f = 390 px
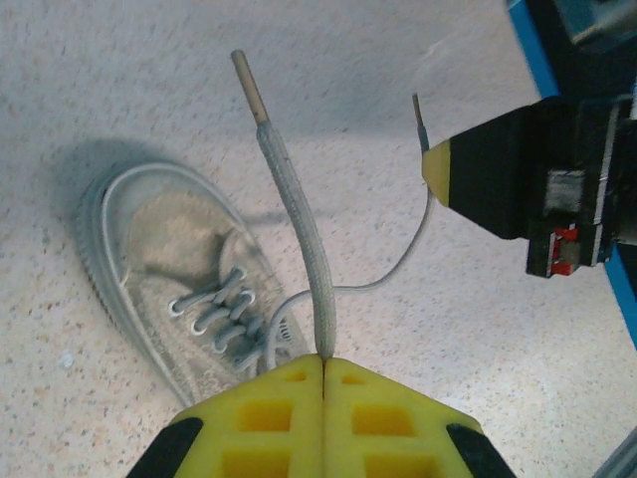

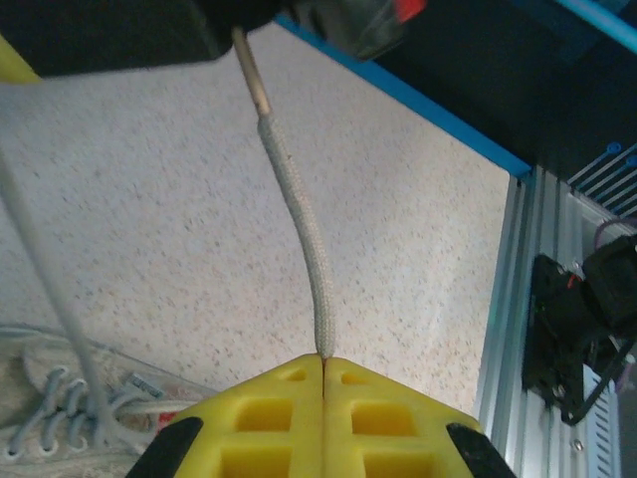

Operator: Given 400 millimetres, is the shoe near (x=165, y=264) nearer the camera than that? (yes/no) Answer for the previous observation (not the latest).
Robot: yes
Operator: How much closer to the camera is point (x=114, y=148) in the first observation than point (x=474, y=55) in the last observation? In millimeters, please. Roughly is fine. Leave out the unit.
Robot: 337
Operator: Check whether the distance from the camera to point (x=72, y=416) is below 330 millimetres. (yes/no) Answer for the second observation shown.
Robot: yes
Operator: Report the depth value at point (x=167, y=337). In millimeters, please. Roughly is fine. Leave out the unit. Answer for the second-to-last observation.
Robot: 204
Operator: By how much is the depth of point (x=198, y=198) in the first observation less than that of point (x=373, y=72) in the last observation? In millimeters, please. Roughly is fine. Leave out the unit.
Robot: 422
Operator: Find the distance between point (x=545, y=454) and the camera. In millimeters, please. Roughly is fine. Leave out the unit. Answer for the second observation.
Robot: 370
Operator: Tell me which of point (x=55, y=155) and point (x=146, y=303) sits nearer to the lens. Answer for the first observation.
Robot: point (x=146, y=303)
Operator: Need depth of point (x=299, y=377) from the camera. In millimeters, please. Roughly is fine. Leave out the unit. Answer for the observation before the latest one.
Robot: 81
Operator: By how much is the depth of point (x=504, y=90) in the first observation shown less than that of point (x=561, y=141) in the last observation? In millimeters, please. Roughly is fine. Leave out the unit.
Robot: 85
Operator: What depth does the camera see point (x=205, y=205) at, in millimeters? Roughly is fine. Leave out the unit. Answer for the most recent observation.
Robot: 382
